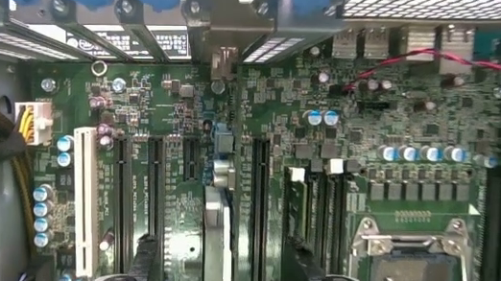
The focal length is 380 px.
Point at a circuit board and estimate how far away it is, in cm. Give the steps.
Location: (382, 216)
Edge pixels: (54, 212), (484, 192)
Span in pixels = √((484 − 54)² + (212 − 192)²) = 430 px
True span ≈ 26.1 cm
Depth = focal length × true span / span in pixels = 380 × 26.1 / 430 = 23.1 cm
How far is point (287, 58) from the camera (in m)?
0.222
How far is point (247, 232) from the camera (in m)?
0.228
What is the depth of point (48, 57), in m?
0.199
